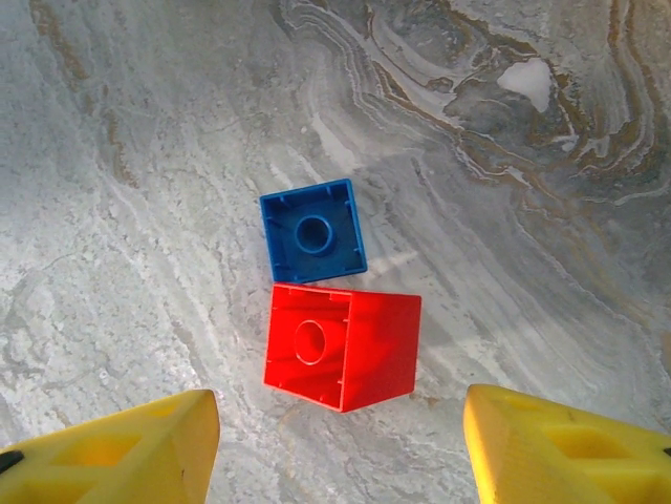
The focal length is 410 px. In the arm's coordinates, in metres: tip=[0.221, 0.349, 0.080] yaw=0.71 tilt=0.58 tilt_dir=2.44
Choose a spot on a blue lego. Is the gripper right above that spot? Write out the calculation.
Blue lego: at (311, 230)
Spot straight below the gripper: (346, 397)
Error right in the picture: about -0.014 m
Error up in the picture: about 0.049 m
Picture right, in the arm's axes = (cos(yaw), sin(yaw)) = (cos(0.71), sin(0.71)) = (0.758, 0.652)
Picture up, in the arm's axes = (-sin(yaw), cos(yaw)) = (-0.652, 0.758)
Move = error right * picture right + error up * picture up = -0.014 * (0.758, 0.652) + 0.049 * (-0.652, 0.758) = (-0.043, 0.028) m
New position = tip + move = (0.221, 0.349) + (-0.043, 0.028) = (0.178, 0.377) m
Length of the move = sqrt((-0.043)^2 + 0.028^2) = 0.051 m
Lined up (within 0.02 m)? 0.051 >= 0.02, so no
